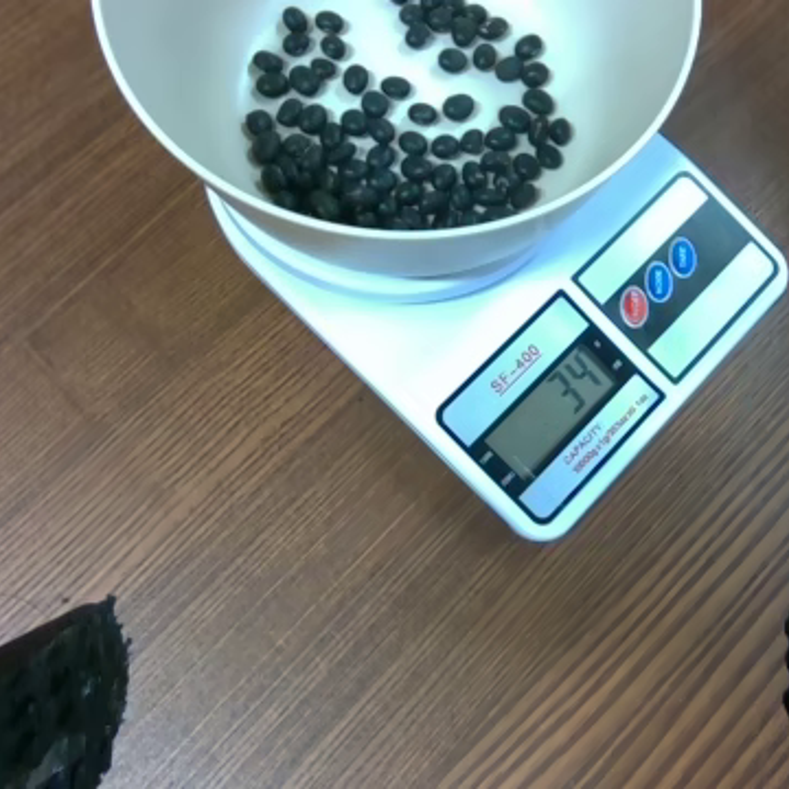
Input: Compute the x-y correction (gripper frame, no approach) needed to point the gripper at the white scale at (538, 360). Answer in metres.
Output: Right: 0.024 m, down: 0.029 m
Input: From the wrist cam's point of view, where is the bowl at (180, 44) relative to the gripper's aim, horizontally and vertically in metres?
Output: Left: 0.089 m, up: 0.074 m
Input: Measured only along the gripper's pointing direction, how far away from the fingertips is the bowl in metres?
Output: 0.170 m
